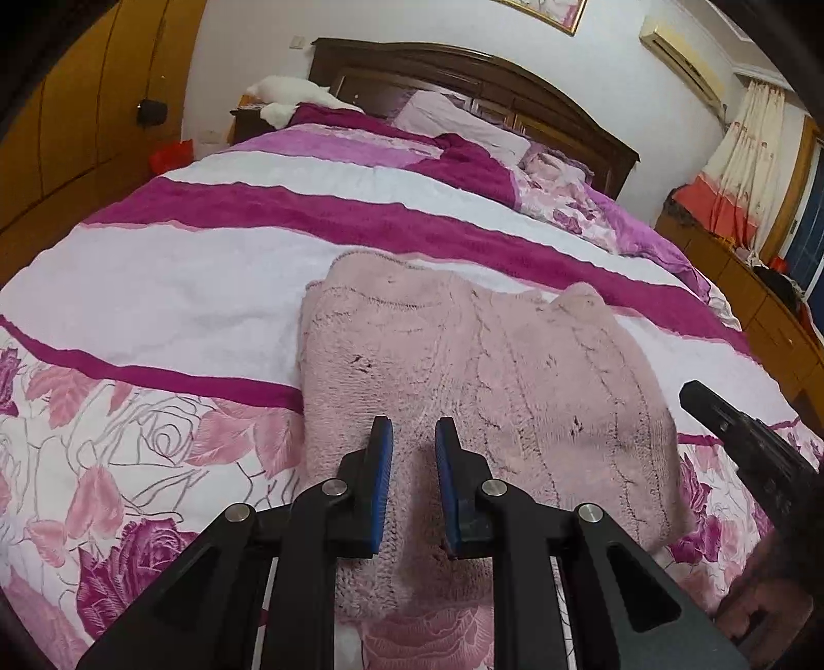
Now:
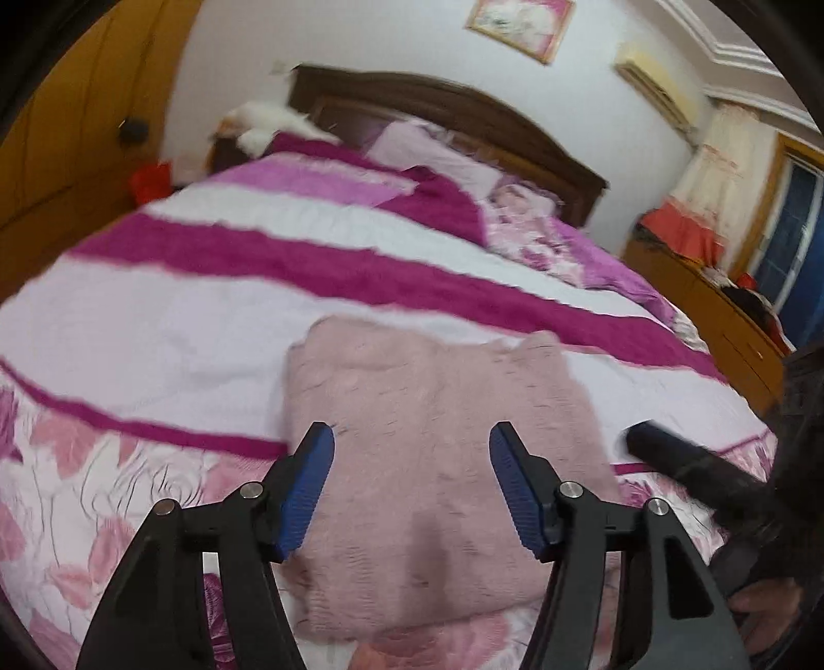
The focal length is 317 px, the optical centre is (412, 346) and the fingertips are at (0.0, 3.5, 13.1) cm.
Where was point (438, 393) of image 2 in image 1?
[475, 335]
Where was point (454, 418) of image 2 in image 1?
[496, 361]
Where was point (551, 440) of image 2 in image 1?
[604, 383]
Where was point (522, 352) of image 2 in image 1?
[565, 299]
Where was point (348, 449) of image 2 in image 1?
[372, 391]
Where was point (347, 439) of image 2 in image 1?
[370, 381]
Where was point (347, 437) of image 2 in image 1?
[370, 379]
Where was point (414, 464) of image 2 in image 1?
[453, 407]
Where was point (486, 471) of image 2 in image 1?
[531, 423]
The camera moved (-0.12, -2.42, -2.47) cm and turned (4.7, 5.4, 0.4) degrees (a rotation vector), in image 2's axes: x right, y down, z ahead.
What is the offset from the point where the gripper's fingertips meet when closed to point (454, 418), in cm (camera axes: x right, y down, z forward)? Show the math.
In image 1: (496, 361)
Lens distortion: small
Without the rotation = (496, 361) rotated by (-4.7, -5.4, -0.4) degrees = (465, 386)
Shift in y = 386 - 418 = -32 px
Pixels from centre = 386 - 346 = 40 px
Depth = (focal length * move down - pixels from centre * move ahead) / shift = (317 * (-2.42) - 40 * (-2.47)) / (-32) = (-767.14 - (-98.8)) / (-32) = -668.34 / (-32) = 20.9 cm
Right of the camera: about 2.9 cm
Down from the camera: about 4.9 cm
From the fingertips = (right, down, depth) - fingertips = (2.9, 4.9, 20.9) - (0.0, 3.5, 13.1) = (2.9, 1.4, 7.8) cm
Between the fingers? no
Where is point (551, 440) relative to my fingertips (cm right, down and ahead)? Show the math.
In image 1: (604, 383)
Lens distortion: too large to triangulate
Depth: about 22.2 cm
Right of the camera: about 10.9 cm
Down from the camera: about 7.3 cm
From the fingertips = (right, down, depth) - fingertips = (10.9, 7.3, 22.2) - (0.0, 3.5, 13.1) = (10.9, 3.8, 9.1) cm
Between the fingers? no
